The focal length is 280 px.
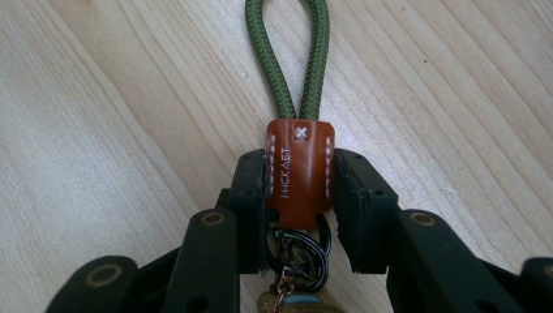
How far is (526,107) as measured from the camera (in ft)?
0.37

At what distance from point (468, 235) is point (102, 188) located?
146 mm

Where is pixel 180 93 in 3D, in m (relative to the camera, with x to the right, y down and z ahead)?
(-0.039, -0.026, 0.115)

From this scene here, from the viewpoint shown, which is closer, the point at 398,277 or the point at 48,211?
the point at 398,277

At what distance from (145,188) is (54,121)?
1.85 inches

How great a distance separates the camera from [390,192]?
73 millimetres

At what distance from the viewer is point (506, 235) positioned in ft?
0.36

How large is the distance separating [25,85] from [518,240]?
0.21 metres

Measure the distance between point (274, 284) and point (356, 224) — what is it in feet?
0.11

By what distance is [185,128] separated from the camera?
0.374ft

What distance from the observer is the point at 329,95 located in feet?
0.38

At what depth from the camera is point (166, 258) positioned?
2.70 inches

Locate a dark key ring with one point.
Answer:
(296, 251)

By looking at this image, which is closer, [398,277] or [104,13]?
[398,277]

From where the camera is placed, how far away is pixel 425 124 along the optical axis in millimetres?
113

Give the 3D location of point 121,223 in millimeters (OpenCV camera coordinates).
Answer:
(-61, 26, 111)

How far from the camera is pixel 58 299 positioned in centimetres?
5.0
